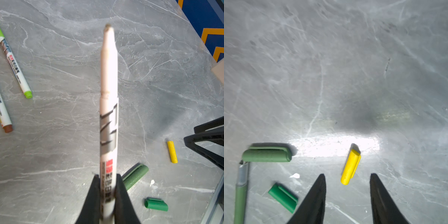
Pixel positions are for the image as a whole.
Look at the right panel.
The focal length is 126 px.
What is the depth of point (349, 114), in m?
0.147
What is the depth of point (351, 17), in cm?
12.8
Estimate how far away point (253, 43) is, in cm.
13.8
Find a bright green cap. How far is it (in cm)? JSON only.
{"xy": [283, 198], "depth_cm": 16.4}
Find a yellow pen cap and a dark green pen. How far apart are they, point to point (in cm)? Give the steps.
Yellow pen cap: at (351, 166), depth ≈ 14.9 cm
Dark green pen: at (240, 194), depth ≈ 16.5 cm
Difference across the image ≈ 15.1 cm
Depth difference = 16.5 - 14.9 = 1.6 cm
Distance = √(difference across the image² + depth difference²) = √(15.1² + 1.6²) = 15.2 cm
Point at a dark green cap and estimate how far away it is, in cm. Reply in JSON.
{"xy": [267, 153], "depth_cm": 15.2}
